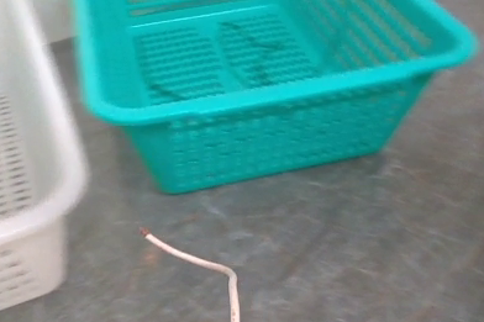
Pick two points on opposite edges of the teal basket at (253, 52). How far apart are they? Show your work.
Actual span ≈ 25.2 cm
Edges: (79, 60), (466, 60)
Span in pixels = 466 - 79 = 387 px
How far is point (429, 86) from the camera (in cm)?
46.9
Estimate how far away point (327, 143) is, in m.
0.370
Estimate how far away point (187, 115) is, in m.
0.283
